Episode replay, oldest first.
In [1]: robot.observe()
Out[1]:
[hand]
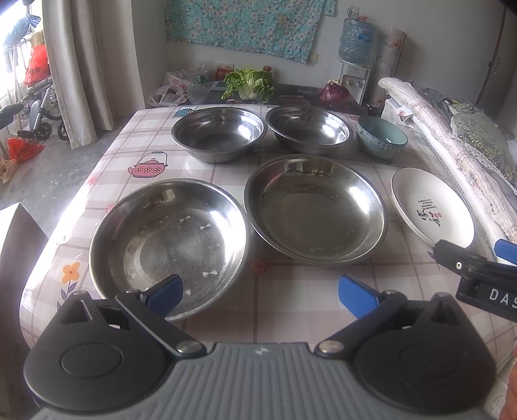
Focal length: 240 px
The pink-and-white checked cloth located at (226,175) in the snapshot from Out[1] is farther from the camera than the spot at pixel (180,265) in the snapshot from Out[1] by 109mm.
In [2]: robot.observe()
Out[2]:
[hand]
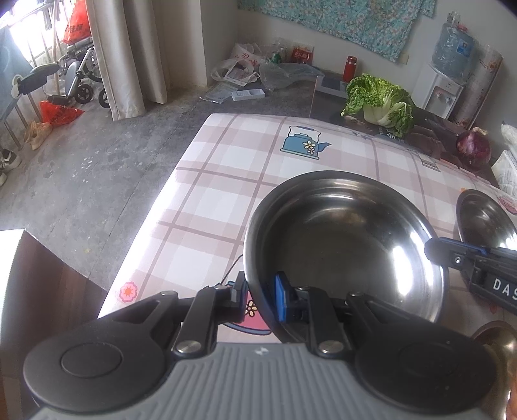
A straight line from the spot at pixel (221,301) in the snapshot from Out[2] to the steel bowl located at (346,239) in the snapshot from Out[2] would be 134mm long.
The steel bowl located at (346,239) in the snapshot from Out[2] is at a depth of 196mm.
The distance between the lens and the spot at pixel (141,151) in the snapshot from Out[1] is 416mm.
